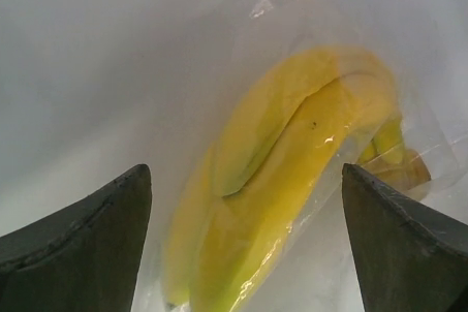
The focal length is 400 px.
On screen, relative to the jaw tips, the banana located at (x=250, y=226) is lower.
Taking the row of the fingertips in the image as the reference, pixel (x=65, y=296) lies below it.
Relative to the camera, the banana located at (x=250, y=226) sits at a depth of 15.8 centimeters.
